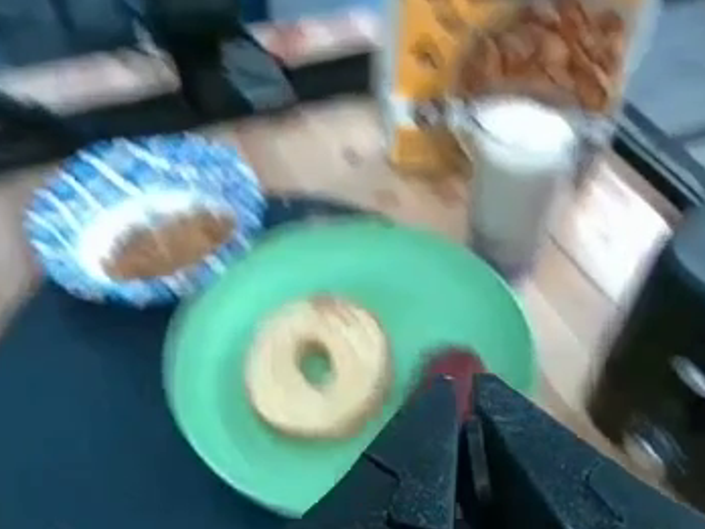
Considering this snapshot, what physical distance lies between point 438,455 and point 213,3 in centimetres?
62.4

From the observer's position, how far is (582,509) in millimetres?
60

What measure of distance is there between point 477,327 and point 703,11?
2835 millimetres

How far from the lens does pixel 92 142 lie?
667 mm

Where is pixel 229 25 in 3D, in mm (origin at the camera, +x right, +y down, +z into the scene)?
(-113, -224, 644)

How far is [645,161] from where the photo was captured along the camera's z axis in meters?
0.651

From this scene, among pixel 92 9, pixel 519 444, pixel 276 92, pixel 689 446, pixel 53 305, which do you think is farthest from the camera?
pixel 92 9

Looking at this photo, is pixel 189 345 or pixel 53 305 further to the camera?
pixel 53 305

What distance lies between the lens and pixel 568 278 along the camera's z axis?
0.555m

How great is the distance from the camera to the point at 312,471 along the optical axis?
0.429m

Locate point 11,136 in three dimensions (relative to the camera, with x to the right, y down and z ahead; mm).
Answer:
(-330, -123, 683)

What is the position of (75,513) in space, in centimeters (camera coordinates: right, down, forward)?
(-17.1, 15.6, 42.1)

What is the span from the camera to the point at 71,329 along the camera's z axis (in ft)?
1.730

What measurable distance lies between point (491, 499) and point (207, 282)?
0.446 metres

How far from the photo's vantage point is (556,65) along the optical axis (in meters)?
0.577

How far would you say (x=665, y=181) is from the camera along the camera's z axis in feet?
2.062

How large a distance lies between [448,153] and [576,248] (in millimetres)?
153

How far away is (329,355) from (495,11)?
317 millimetres

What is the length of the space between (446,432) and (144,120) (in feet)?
2.180

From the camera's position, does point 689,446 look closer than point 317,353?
Yes

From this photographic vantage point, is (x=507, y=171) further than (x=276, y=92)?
No

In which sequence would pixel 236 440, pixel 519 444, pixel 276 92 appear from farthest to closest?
pixel 276 92, pixel 236 440, pixel 519 444

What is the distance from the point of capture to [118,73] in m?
0.773
